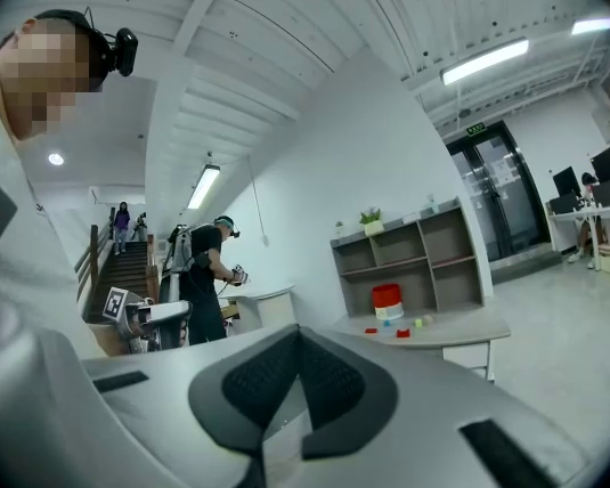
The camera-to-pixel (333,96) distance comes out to 129 cm.
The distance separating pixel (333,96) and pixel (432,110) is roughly 91 cm.
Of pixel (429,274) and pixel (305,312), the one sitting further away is pixel (305,312).
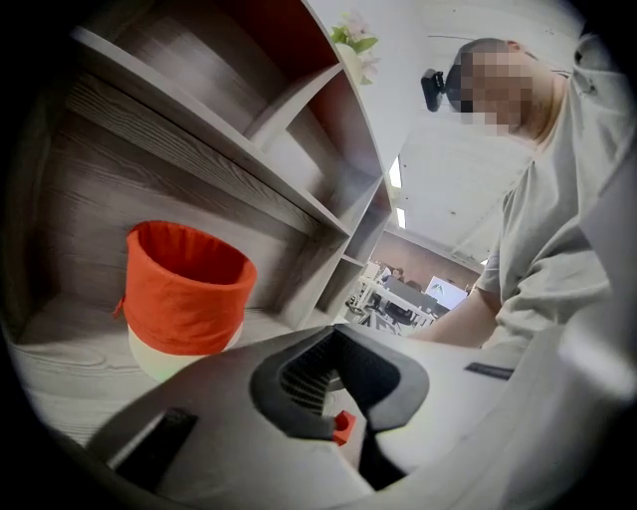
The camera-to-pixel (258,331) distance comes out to 34 cm.
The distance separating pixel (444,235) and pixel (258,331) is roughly 486 cm.
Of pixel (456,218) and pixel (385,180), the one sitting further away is pixel (456,218).
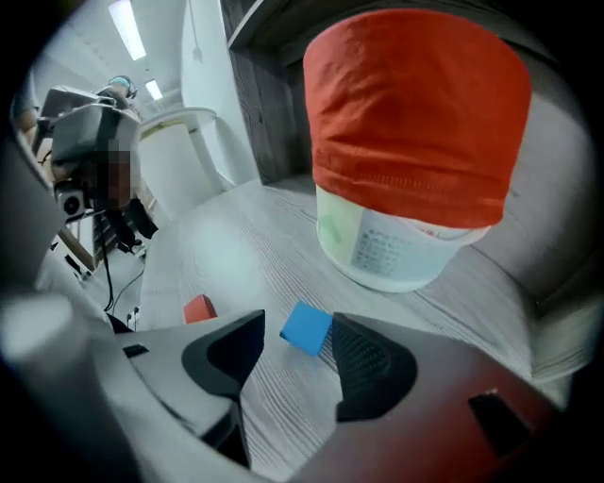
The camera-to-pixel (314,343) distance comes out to 8 cm.
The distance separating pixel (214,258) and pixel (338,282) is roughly 17 cm.
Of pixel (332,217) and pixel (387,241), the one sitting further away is pixel (332,217).
